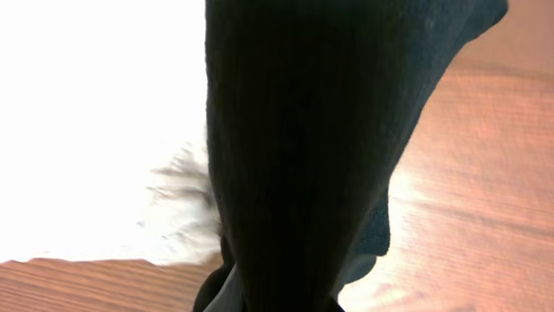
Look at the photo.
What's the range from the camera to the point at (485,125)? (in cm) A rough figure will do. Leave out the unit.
31
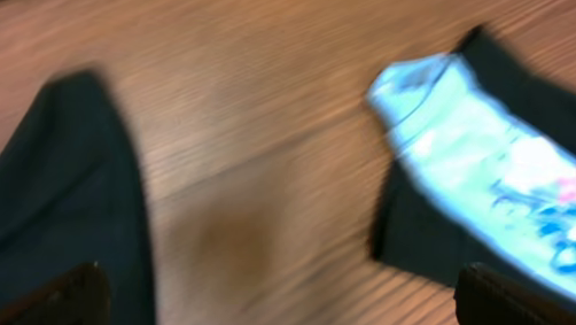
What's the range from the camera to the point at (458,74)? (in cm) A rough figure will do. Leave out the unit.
27
